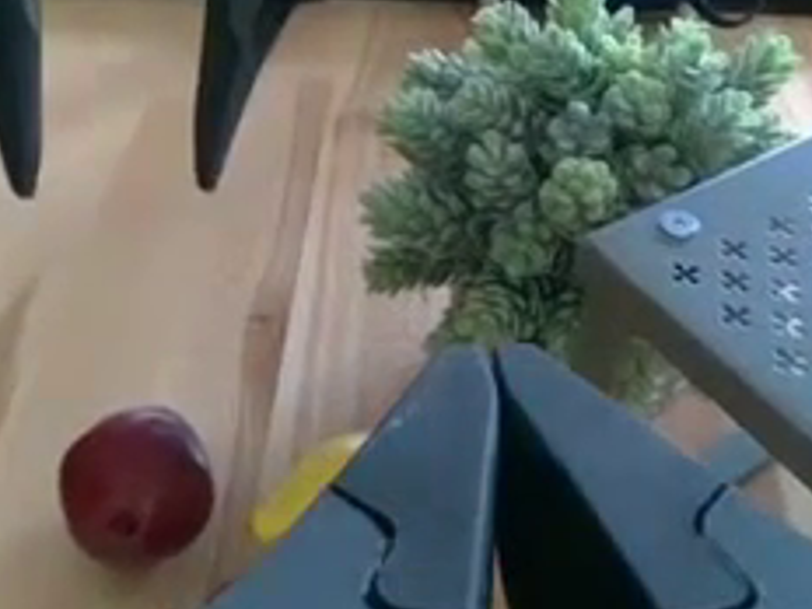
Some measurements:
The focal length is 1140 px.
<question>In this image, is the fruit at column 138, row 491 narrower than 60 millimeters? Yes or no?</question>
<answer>yes</answer>
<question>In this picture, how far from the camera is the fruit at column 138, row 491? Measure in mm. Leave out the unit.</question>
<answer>329</answer>
